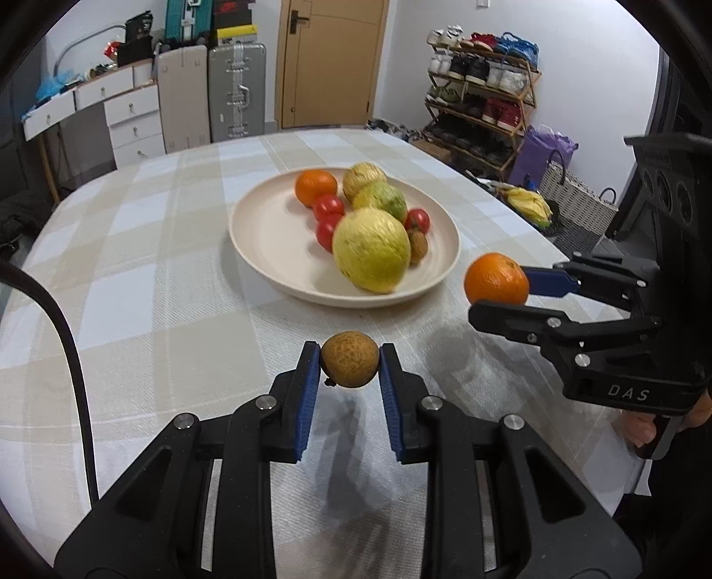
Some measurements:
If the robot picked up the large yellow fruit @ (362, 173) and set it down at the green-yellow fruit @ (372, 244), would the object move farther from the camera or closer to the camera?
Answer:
closer
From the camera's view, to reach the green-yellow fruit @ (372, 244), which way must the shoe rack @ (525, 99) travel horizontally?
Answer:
left
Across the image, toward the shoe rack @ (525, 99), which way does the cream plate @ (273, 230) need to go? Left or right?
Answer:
right
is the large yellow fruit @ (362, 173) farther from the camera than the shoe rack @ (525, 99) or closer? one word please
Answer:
closer
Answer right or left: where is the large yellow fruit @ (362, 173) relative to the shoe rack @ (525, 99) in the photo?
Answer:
left
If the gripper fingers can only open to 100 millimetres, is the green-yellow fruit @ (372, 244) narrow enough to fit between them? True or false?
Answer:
true
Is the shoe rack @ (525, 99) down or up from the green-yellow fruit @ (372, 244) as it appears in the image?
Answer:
up
